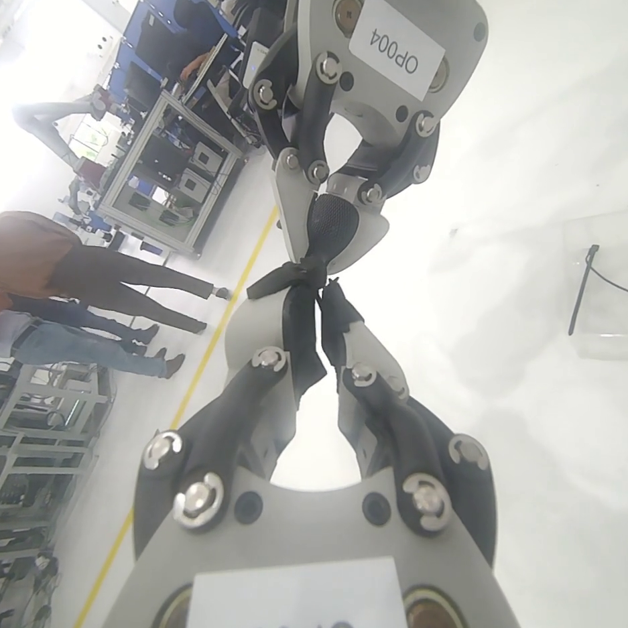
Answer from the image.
Give me a length estimate for the white label at 384,41.
[1] 56 mm
[2] 89 mm
[3] 35 mm
[4] 22 mm
-> 3
What's the camera depth reading for the white label at 384,41?
[1] 52 mm
[2] 222 mm
[3] 457 mm
[4] 108 mm
-> 4
